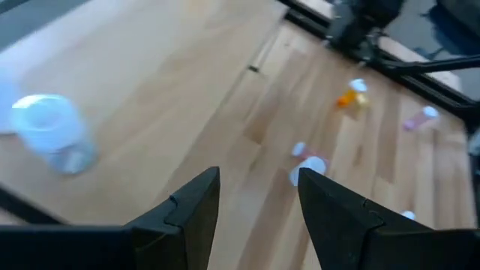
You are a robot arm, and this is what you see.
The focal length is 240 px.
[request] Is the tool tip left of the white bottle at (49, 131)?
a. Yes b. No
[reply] b
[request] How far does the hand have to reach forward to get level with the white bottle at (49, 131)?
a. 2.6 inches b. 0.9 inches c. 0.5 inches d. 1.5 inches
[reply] d
